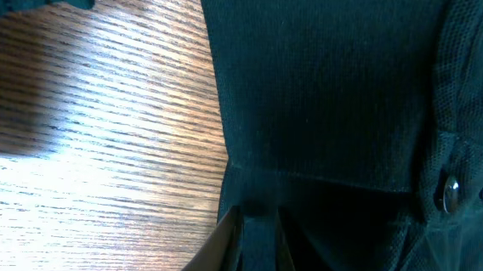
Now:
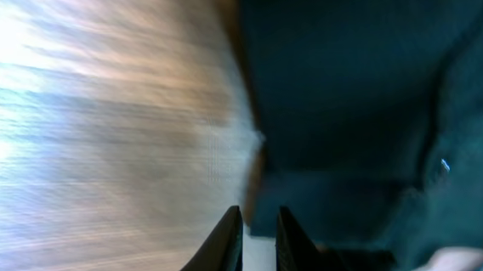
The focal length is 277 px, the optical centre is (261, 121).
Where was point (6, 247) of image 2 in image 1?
out of view
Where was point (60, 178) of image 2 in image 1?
out of view
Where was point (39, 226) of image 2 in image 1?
out of view
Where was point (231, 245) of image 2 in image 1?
on the gripper
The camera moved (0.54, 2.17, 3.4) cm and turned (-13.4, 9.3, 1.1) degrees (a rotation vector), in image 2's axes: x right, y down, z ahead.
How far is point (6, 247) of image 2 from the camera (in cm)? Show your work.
Same point in image 1: out of view, so can't triangulate
Depth by eye ≈ 9.7 cm
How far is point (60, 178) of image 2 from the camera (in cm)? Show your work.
Same point in image 1: out of view, so can't triangulate
Depth by eye ≈ 8.9 cm
